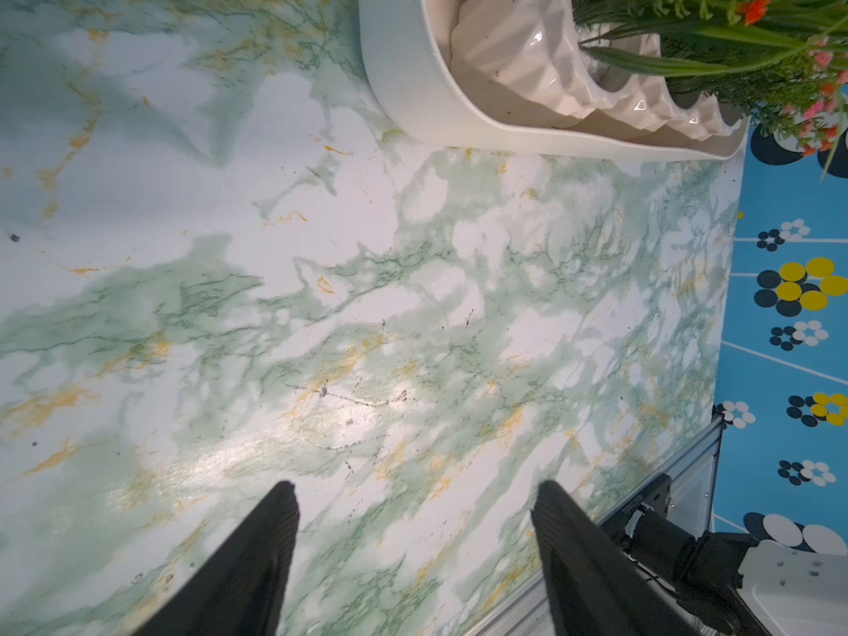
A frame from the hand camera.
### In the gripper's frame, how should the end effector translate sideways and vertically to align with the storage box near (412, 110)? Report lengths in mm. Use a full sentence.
The in-plane displacement from the gripper axis to the storage box near (412, 110) amounts to 2 millimetres right and 87 millimetres up.

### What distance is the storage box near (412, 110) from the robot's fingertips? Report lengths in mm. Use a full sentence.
The storage box near (412, 110) is located 168 millimetres from the end effector's fingertips.

